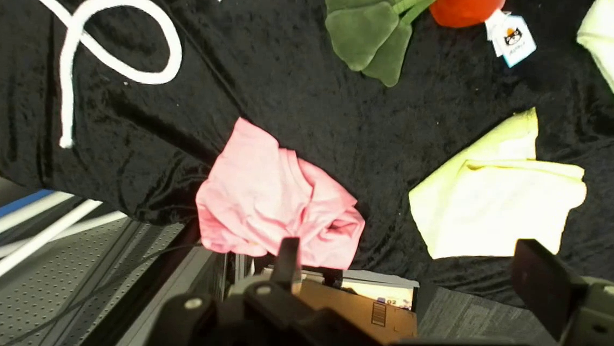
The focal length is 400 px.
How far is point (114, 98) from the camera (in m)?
0.543
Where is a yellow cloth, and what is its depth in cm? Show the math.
Location: (499, 211)
Edges: (431, 256), (563, 164)
Apparent size = sqrt((563 - 431)**2 + (256 - 164)**2) = 161 px
Actual size ~ 20.1 cm
Distance = focal length * actual size / apparent size = 400 * 20.1 / 161 = 49.9 cm
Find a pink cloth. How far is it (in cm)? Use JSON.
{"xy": [269, 189], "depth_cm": 54.0}
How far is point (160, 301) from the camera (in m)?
1.198
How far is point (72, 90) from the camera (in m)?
0.545
